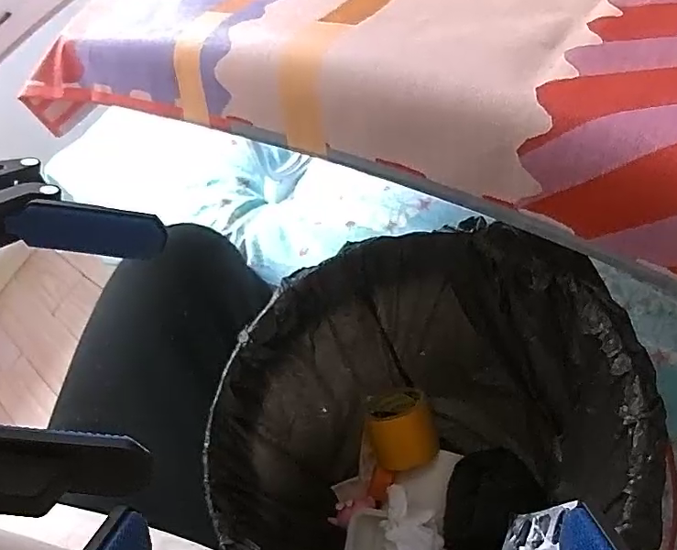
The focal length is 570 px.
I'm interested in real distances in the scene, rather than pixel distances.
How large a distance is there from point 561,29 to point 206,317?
1.062 feet

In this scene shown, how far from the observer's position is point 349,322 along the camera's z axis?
34.6cm

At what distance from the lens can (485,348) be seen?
330mm

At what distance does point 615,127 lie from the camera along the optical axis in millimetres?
172

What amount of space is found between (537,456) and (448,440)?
0.226 feet

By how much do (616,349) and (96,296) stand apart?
1.287m

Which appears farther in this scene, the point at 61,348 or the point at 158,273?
the point at 61,348

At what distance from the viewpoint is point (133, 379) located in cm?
37.3

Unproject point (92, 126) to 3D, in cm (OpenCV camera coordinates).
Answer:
(-40.6, -25.8, 85.6)

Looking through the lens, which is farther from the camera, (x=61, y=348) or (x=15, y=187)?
(x=61, y=348)

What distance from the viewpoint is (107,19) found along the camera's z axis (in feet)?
1.212

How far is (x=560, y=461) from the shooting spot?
0.305m

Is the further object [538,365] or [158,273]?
[158,273]

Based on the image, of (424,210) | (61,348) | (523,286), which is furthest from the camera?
(61,348)

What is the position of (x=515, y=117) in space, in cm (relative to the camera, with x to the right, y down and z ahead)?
(6.3, -5.9, 19.3)

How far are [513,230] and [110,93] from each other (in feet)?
0.952

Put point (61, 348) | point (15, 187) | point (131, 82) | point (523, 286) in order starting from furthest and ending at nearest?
point (61, 348)
point (131, 82)
point (523, 286)
point (15, 187)

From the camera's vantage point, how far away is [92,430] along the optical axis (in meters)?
0.348

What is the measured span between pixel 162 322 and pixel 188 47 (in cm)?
20.5

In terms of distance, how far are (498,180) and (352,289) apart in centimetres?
13.9

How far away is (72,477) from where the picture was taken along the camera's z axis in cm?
10.8

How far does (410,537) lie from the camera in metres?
0.323

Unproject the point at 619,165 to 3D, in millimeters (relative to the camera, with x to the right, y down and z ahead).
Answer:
(94, -40, 173)
